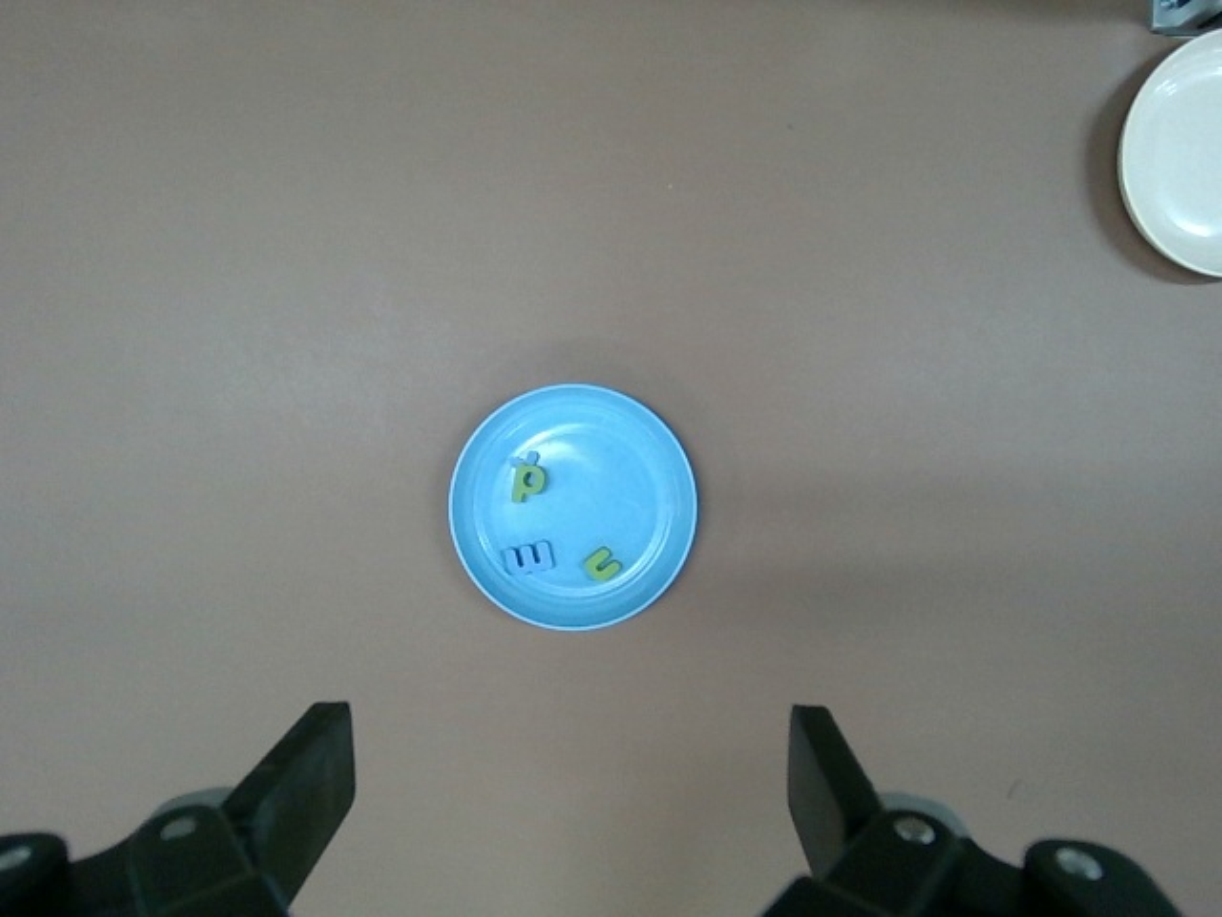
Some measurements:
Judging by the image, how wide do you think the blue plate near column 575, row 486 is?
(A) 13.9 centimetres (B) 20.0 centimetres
B
